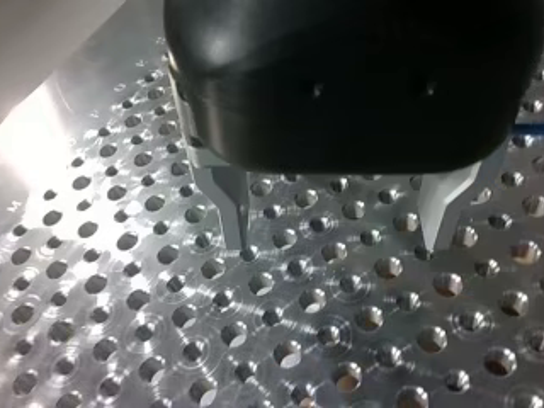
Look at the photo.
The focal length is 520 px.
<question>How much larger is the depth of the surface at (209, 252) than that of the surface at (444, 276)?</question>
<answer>2.7 centimeters.</answer>
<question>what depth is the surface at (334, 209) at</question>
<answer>19.7 centimeters.</answer>
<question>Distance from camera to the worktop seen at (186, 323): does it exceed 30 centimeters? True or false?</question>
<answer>False.</answer>
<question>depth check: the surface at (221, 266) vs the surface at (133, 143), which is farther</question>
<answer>The surface at (133, 143).</answer>
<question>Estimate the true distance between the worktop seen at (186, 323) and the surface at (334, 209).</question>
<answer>6.9 centimeters.</answer>
